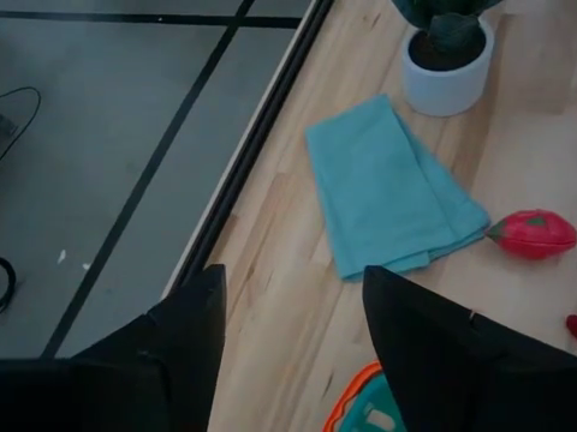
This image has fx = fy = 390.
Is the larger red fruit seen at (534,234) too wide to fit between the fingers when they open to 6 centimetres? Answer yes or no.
no
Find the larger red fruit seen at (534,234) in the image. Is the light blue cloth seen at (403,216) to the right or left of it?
left
